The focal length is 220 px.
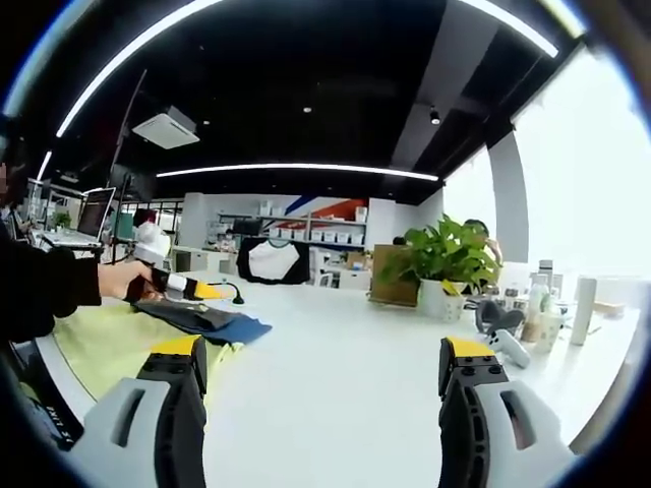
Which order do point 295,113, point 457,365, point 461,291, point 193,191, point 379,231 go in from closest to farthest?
point 457,365, point 461,291, point 295,113, point 379,231, point 193,191

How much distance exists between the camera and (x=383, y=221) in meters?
5.281

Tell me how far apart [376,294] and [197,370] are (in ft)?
2.914

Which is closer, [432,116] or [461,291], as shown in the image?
[461,291]

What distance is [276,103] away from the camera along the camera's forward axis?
249.0 cm

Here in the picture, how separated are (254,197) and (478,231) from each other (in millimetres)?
5799

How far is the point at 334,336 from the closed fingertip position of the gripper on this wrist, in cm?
36.4

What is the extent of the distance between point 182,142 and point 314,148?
2.437 metres

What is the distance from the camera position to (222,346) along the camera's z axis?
0.315 meters

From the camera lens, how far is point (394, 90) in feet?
6.560

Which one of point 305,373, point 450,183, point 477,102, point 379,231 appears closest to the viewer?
point 305,373

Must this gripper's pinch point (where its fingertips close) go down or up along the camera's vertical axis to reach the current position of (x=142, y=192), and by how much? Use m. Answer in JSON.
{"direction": "up", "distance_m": 0.589}

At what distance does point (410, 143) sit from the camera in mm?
2936

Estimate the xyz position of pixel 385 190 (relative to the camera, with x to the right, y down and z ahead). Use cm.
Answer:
(158.8, -135.3, 524.4)

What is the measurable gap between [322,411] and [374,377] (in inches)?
4.59

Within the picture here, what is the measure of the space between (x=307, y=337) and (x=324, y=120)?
10.456 ft

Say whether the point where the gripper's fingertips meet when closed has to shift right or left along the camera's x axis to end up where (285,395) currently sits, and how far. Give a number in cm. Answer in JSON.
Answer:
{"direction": "left", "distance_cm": 5.9}

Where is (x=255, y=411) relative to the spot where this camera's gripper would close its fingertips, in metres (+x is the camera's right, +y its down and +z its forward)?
(-0.086, 0.132, 0.048)

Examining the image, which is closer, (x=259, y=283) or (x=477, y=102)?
(x=259, y=283)

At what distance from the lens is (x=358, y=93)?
2174 mm

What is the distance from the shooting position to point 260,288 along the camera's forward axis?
3.128 feet

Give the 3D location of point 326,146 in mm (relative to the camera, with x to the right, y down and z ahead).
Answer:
(54, -1778, 3683)

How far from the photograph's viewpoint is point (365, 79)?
191.2 cm

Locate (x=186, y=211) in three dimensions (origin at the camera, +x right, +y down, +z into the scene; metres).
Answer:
(-4.242, -0.976, 5.673)

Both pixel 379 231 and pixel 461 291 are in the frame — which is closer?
pixel 461 291

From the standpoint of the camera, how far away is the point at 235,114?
2.681 metres

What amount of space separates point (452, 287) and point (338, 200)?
16.598 ft
